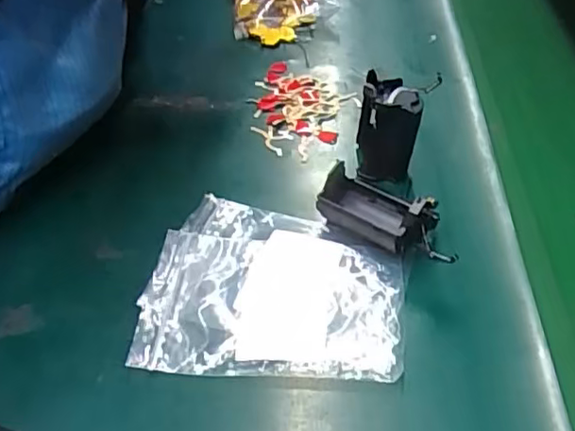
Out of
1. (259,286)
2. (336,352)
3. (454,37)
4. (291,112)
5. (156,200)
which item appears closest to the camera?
(336,352)

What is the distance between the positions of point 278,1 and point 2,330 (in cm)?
45.0

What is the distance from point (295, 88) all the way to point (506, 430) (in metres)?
0.345

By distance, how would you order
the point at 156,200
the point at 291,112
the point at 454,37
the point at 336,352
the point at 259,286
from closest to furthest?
the point at 336,352
the point at 259,286
the point at 156,200
the point at 291,112
the point at 454,37

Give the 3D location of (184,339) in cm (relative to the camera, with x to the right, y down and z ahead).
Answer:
(-5.7, 6.9, 34.3)

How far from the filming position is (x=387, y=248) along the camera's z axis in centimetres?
38.2

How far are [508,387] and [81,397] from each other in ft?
0.734

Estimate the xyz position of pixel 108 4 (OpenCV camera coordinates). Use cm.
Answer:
(-13.5, -15.9, 45.4)

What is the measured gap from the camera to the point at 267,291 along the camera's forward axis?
0.372m

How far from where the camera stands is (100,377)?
1.089ft

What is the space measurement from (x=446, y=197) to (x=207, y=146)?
0.192 m

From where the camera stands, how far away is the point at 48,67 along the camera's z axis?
1.326 feet

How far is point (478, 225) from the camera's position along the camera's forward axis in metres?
0.413

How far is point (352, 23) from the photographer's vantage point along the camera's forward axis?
664 millimetres

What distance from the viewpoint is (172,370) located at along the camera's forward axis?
0.332m

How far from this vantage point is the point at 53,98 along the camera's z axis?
41.0 centimetres

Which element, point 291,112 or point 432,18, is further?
point 432,18

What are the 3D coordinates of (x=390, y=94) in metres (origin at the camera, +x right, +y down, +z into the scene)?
(0.072, -0.084, 0.414)

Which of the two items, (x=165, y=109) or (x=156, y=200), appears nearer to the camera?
(x=156, y=200)

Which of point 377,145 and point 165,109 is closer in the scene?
point 377,145

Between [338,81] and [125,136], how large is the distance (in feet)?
0.646

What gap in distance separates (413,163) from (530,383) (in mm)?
188

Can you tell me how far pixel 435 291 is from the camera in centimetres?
37.2
